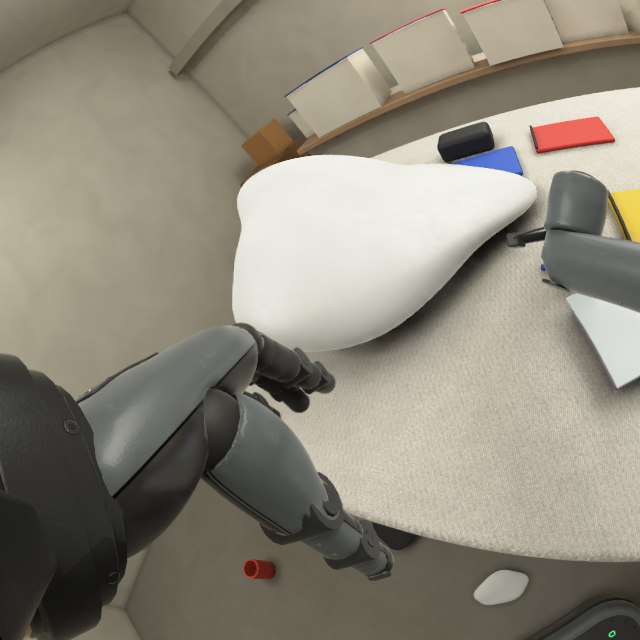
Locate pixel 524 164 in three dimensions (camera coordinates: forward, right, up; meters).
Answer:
(0.644, 0.532, 0.405)

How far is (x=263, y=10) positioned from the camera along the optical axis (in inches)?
59.44

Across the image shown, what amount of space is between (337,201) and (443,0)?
1932 millimetres

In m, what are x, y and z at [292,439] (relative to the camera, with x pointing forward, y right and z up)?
(0.091, -0.008, -0.036)

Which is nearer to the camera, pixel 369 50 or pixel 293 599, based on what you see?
pixel 293 599

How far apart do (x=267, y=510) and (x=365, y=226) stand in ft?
1.689

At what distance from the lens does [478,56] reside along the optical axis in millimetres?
1224

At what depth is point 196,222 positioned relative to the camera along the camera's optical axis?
88.06 inches

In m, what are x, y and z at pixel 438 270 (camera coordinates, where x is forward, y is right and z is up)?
(0.481, 0.189, 0.079)

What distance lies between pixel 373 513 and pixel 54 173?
240.1 centimetres

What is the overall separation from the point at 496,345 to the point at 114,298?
6.804ft

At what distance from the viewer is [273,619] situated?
3.109ft

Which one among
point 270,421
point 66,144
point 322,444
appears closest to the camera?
point 270,421

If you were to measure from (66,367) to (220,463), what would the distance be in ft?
6.804

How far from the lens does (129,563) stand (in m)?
1.515

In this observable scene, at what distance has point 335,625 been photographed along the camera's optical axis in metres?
0.823

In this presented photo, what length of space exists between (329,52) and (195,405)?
2.537 meters

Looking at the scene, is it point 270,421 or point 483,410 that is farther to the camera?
point 483,410

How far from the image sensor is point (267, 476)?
0.264 feet

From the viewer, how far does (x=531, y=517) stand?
0.885ft

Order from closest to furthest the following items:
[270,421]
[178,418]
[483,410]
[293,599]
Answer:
[178,418]
[270,421]
[483,410]
[293,599]

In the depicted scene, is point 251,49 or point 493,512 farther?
point 251,49

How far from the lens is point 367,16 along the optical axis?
1403 mm
